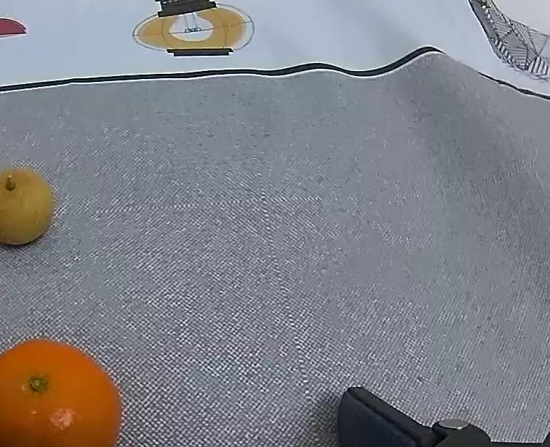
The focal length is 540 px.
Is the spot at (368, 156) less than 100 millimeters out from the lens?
Nope.
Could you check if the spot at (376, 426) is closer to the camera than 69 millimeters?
Nope.
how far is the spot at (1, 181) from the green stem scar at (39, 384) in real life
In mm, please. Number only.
83
